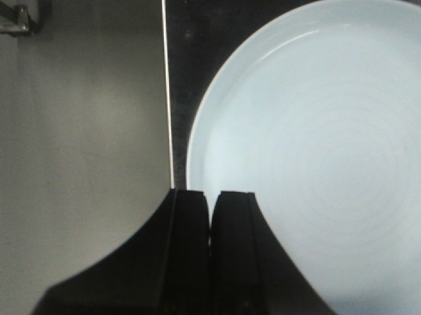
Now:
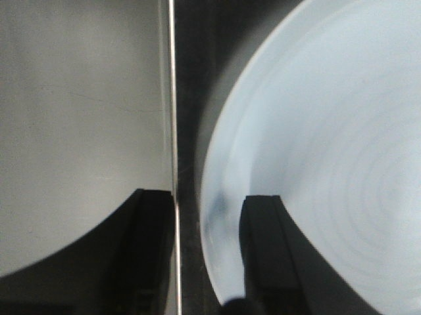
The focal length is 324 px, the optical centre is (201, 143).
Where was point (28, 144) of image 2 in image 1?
[41, 201]
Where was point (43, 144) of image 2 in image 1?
[54, 202]
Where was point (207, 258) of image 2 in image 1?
hidden
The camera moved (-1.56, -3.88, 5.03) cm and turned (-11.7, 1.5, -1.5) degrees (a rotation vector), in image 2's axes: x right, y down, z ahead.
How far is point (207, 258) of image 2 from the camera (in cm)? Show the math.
Match in image 1: hidden, so can't triangulate
Depth by eye: about 12.5 cm
